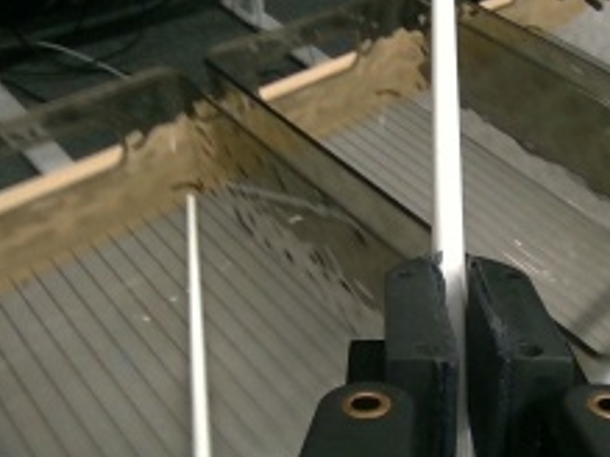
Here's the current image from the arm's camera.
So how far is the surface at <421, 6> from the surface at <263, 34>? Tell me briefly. 0.125 m or so.
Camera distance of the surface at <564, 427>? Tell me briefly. I'd estimate 0.065 m.
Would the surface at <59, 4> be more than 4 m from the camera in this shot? no
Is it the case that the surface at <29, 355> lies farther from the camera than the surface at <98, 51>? no
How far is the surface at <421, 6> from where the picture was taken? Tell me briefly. About 0.414 m.
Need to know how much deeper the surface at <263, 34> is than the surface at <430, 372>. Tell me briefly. About 0.279 m further away.
